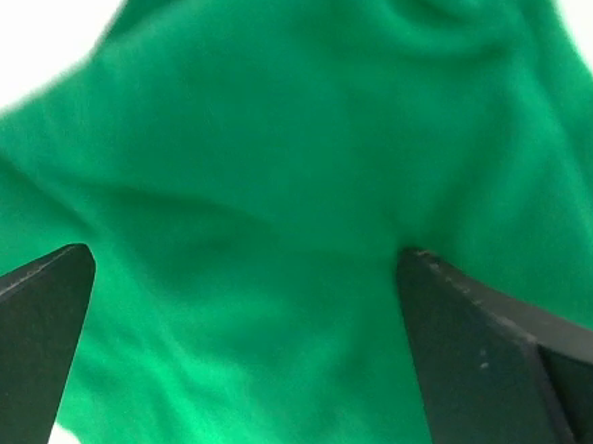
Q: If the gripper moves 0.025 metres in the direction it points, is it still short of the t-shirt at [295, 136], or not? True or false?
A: False
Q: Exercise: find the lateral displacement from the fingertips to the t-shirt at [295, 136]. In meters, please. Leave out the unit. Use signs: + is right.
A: +0.014
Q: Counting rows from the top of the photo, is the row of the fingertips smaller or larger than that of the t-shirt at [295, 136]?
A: Larger
